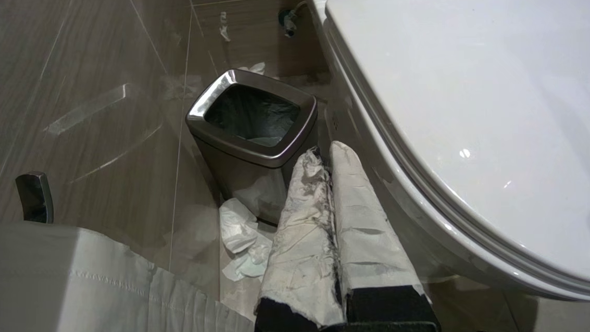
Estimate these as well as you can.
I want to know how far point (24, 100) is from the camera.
~0.309 meters
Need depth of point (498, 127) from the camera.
~0.414 meters
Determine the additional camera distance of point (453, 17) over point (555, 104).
~0.092 meters
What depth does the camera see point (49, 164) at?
~0.329 meters
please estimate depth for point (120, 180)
~0.436 meters
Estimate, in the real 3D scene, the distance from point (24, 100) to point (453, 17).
~0.554 meters
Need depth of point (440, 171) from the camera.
~0.386 meters
